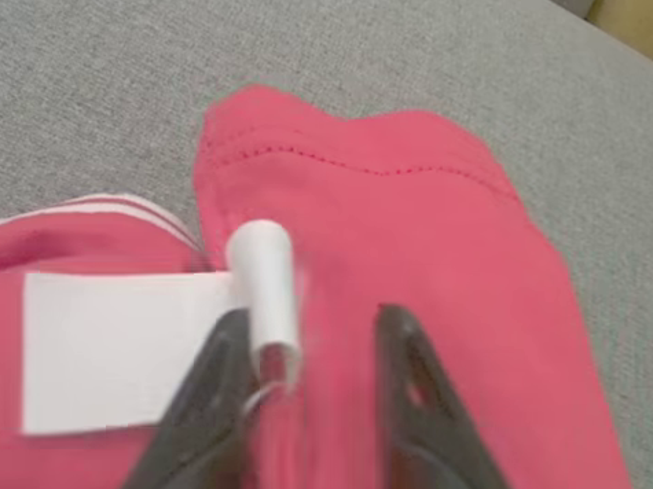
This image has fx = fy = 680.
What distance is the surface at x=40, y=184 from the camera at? 6.7 inches
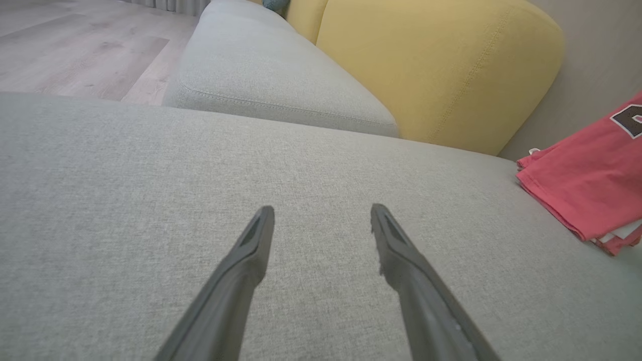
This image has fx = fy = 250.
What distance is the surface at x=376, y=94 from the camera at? 32.6 inches
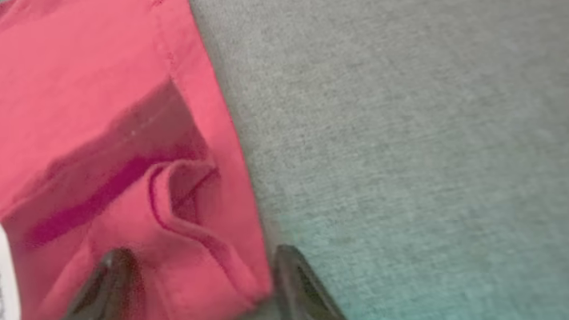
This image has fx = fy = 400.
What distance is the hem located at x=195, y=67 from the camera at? 5.7 inches
